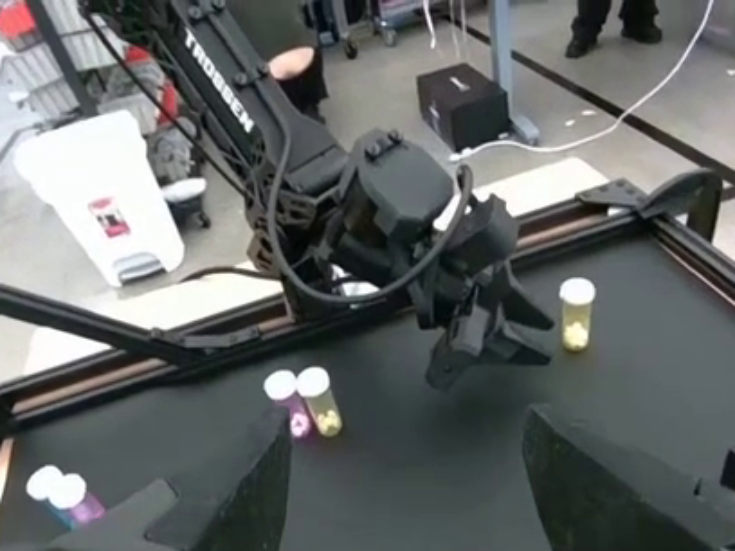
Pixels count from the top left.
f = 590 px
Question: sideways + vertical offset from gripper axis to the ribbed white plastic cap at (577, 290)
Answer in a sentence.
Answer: It's 180 mm to the right and 88 mm down in the gripper's frame.

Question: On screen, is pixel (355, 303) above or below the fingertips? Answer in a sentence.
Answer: In the picture, pixel (355, 303) is above the fingertips.

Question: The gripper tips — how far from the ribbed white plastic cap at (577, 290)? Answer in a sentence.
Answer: I estimate 425 mm.

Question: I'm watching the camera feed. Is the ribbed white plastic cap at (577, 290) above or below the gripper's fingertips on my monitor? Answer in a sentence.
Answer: In the image, the ribbed white plastic cap at (577, 290) is above the gripper's fingertips.

